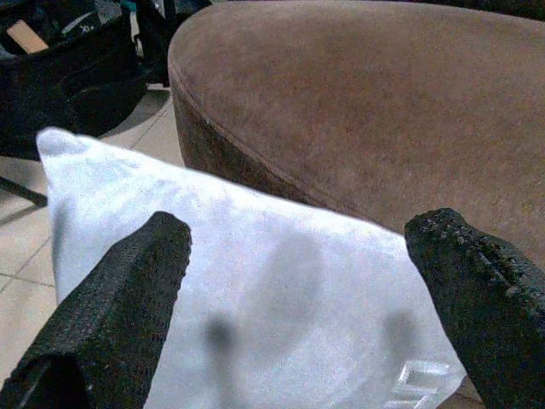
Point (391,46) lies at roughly 28.6cm from the camera.
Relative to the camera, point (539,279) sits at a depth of 6.5cm.
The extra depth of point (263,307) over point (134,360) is 9.8cm.
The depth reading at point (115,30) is 86.7cm.
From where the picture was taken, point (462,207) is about 19.1cm away.
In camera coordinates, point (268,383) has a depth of 16.4cm.
